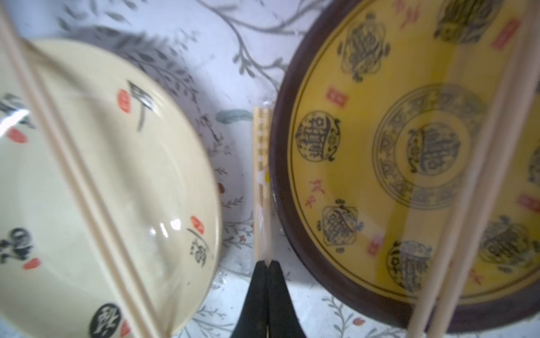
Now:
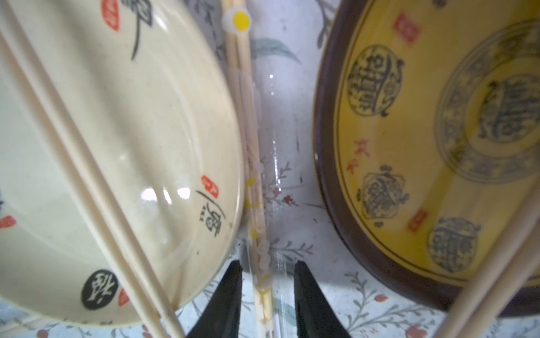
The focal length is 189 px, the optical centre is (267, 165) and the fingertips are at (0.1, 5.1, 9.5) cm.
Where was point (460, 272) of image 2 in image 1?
[418, 291]
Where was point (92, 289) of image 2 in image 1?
[98, 323]
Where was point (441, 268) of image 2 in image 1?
[401, 288]
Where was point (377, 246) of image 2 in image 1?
[340, 270]
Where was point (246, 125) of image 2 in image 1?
[223, 174]
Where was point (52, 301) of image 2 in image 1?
[63, 333]
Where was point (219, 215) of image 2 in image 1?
[205, 249]
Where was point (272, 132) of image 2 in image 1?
[245, 177]
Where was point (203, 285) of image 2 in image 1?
[192, 313]
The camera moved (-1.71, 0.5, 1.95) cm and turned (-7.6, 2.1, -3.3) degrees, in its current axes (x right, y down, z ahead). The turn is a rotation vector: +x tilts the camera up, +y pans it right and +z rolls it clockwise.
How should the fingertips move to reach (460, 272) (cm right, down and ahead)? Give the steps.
In image 1: (418, 291)
Lens distortion: small
Without the rotation = (418, 291) rotated by (7.6, -2.1, 3.3) degrees = (390, 262)
Disparity in x = 390 − 460 = -70 px
Pixels from centre = 390 − 267 = 123 px
Depth = (focal length × move right − pixels from centre × move ahead) / disparity = (189 × (-1.71) − 123 × 1.95) / (-70) = (-323.19 − 239.85) / (-70) = -563.04 / (-70) = 8.0 cm
Right of the camera ≈ 8.2 cm
Down from the camera ≈ 4.2 cm
Offset = (right, down, depth) − fingertips = (8.2, 4.2, 8.0) − (0.1, 5.1, 9.5) = (8.1, -0.9, -1.5) cm
If I closed now, would that point be between the fingertips? no
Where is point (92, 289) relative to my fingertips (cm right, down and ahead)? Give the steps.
In image 1: (98, 323)
Lens distortion: small, but non-square pixels can throw off triangulation
Estimated depth ≈ 9.7 cm
Right of the camera ≈ -9.0 cm
Down from the camera ≈ 6.0 cm
Offset = (right, down, depth) − fingertips = (-9.0, 6.0, 9.7) − (0.1, 5.1, 9.5) = (-9.1, 0.9, 0.2) cm
If I closed now, would that point be between the fingertips? no
